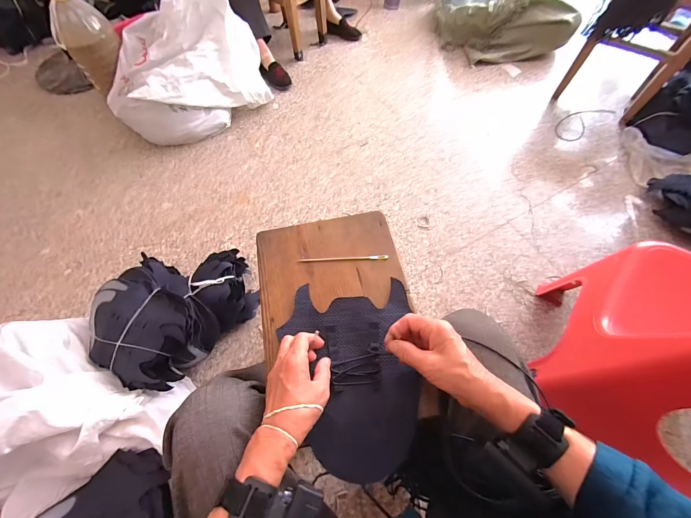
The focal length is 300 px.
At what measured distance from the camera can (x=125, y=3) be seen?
1609 millimetres

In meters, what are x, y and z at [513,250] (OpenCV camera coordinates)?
(0.538, -0.026, 0.959)

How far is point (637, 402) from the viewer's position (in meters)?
0.424

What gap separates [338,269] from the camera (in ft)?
1.602

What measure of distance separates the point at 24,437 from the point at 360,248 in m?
0.677

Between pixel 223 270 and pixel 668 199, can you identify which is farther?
pixel 668 199

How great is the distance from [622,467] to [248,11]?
1704 millimetres

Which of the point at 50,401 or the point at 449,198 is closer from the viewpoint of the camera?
the point at 50,401

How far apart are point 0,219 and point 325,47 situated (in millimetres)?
1520

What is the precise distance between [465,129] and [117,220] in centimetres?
135.9

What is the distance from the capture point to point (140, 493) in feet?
1.841

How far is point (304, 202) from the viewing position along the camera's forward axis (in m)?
1.071

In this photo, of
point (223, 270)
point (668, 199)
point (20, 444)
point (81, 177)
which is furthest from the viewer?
point (81, 177)

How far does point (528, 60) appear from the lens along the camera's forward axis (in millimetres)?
1490

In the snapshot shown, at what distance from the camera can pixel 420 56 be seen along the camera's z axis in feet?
4.873

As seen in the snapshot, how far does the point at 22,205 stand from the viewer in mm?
1050

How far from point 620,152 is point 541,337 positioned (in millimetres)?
885

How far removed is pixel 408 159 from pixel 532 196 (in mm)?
462

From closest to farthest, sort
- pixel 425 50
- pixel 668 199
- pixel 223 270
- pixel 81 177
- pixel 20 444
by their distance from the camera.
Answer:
pixel 20 444 < pixel 223 270 < pixel 668 199 < pixel 81 177 < pixel 425 50

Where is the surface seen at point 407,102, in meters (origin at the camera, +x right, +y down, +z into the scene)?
(0.273, -0.695, 1.325)

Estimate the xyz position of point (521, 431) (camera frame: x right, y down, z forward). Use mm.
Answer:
(167, 163, 283)

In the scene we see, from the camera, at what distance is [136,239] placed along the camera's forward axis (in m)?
1.000

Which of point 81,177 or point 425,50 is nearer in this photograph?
point 81,177
